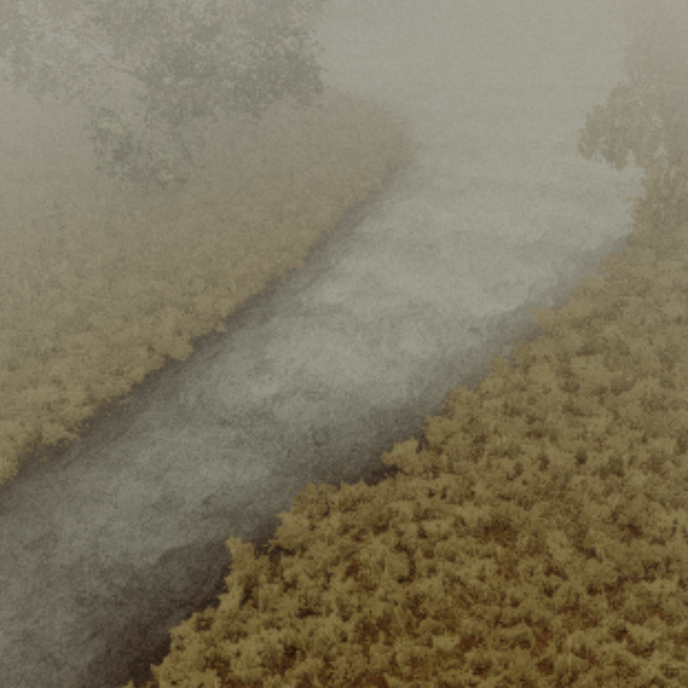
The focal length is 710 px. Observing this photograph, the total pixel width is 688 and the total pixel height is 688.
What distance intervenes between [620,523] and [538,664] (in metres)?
3.22

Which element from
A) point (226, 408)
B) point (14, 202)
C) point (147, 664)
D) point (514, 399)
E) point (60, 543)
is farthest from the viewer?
point (14, 202)

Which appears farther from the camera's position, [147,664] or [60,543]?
[60,543]

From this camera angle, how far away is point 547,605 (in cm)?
1075

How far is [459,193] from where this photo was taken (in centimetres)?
2715

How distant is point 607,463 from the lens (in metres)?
13.1

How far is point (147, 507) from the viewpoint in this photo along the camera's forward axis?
13998mm

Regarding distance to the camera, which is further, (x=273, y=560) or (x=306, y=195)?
(x=306, y=195)

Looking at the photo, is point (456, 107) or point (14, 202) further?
point (456, 107)

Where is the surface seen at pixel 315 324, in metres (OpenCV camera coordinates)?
(-0.76, -0.49, 19.67)

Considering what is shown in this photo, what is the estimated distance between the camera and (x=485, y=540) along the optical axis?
12219 mm

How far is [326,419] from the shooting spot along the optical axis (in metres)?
15.9

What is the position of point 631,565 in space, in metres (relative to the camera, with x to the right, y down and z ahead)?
(4.62, 3.56, 10.94)

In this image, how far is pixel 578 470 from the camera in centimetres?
1305

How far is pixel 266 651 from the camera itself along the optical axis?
34.2 ft

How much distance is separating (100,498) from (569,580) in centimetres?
922

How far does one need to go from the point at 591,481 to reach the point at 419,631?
4.20 m

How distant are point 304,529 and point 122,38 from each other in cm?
2036

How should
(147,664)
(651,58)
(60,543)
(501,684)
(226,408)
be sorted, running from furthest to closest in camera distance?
(651,58), (226,408), (60,543), (147,664), (501,684)

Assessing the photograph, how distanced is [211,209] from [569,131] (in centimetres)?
1683
